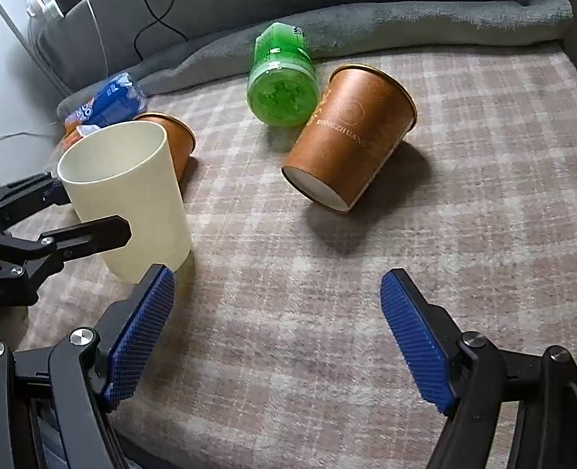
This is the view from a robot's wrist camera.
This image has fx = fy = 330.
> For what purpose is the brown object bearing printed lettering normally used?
It is a cup, which is normally used for holding drinks.
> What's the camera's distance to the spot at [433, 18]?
about 0.255 m
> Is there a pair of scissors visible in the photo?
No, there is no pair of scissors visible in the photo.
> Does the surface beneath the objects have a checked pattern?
Yes, the surface has a checked pattern.
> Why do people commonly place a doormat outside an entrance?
People place a doormat there so that dirt and moisture may be wiped from shoes before entering.
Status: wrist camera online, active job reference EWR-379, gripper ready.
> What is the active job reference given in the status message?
The reference is EWR-379.
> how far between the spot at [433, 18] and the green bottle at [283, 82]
about 0.174 m
